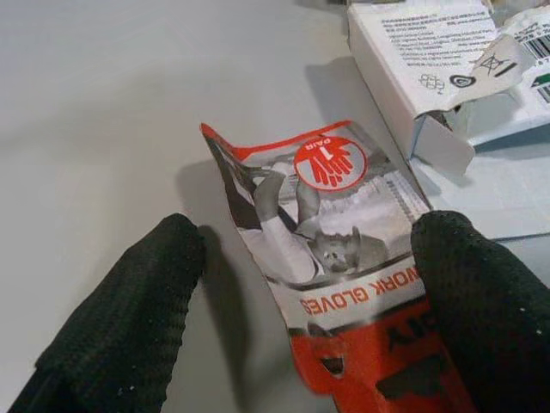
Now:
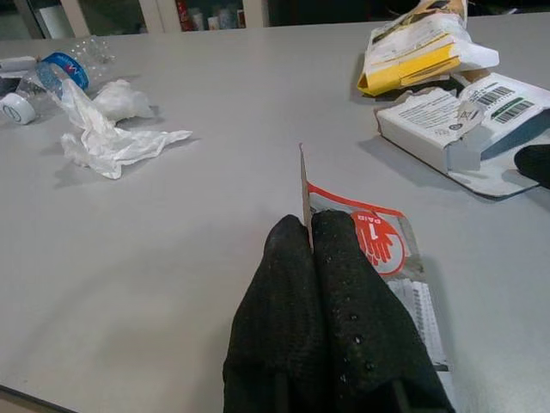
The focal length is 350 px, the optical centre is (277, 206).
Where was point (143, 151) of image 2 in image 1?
out of view
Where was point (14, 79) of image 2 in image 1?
out of view
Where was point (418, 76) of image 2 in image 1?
out of view
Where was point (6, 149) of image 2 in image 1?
out of view
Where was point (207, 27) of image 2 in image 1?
out of view
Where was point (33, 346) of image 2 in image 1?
out of view
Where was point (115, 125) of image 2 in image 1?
out of view
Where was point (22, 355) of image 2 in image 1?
out of view
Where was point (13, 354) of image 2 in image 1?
out of view
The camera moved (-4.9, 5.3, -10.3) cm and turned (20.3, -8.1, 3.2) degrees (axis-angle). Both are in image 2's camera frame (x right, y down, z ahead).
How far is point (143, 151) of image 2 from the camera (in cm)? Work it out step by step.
Match in image 1: out of view, so can't triangulate
Depth ≈ 28.2 cm
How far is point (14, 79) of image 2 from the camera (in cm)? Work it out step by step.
Match in image 1: out of view, so can't triangulate
Depth ≈ 43.9 cm
